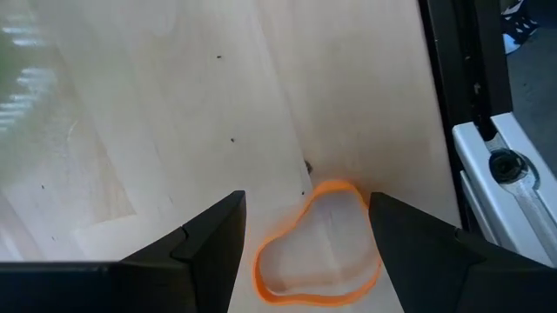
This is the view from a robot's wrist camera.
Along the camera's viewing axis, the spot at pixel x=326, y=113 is 101 millimeters out.
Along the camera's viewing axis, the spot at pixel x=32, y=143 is 129 millimeters out.
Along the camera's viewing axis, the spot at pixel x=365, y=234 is 112 millimeters out.
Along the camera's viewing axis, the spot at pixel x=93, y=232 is 141 millimeters out.
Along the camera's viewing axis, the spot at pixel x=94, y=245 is 144 millimeters out.
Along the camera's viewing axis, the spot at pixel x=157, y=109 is 111 millimeters out.
